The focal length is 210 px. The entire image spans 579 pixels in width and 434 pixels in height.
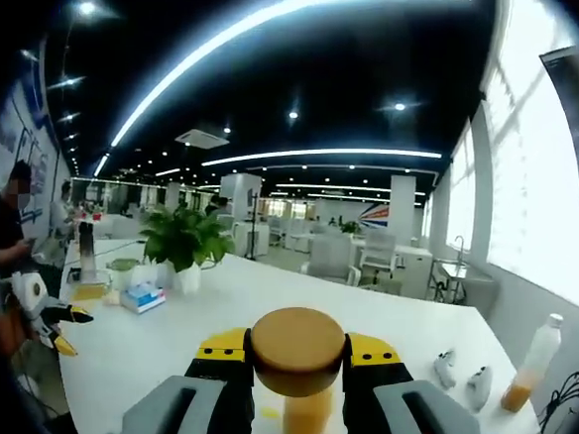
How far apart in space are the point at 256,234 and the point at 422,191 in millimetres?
4499

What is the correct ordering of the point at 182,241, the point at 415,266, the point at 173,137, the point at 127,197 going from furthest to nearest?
the point at 127,197 > the point at 173,137 > the point at 415,266 > the point at 182,241

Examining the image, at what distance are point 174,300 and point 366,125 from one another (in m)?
3.56

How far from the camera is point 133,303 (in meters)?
0.46

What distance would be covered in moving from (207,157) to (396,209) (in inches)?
198.19

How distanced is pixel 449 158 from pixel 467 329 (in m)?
4.12

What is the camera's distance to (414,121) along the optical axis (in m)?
2.63

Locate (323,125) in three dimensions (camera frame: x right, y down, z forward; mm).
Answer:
(579, -1632, 3446)

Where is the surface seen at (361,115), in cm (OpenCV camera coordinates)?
(109.3, -161.9, 289.9)

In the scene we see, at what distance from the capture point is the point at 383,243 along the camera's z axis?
2.64 metres

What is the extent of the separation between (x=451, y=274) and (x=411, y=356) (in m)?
1.11

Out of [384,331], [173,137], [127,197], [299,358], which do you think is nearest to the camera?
[299,358]

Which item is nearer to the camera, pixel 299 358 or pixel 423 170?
pixel 299 358

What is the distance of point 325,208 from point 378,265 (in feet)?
8.52

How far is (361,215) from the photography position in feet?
15.65

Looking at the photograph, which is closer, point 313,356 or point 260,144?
point 313,356

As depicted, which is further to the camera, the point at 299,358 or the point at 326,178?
the point at 326,178

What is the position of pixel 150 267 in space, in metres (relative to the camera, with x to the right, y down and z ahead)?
(-0.468, 0.156, 0.576)

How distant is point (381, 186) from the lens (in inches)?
194.38

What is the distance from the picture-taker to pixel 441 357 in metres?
0.32

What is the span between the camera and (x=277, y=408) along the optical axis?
0.813 ft

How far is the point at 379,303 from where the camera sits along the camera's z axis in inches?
31.14

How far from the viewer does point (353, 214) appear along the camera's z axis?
484.0 centimetres
